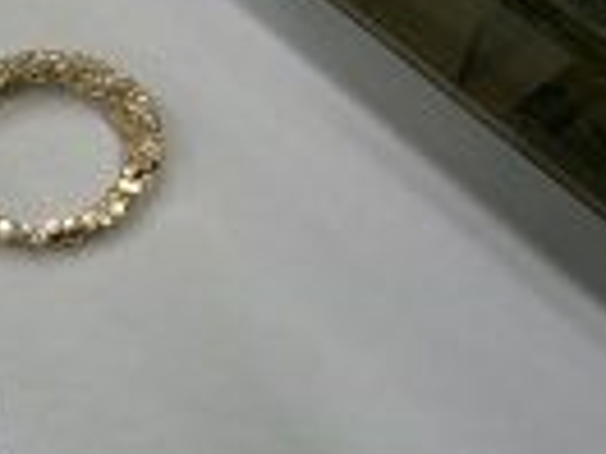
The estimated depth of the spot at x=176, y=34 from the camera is 22.4cm.
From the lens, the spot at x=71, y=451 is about 16.7cm away.
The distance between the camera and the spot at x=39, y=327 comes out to 17.9cm.
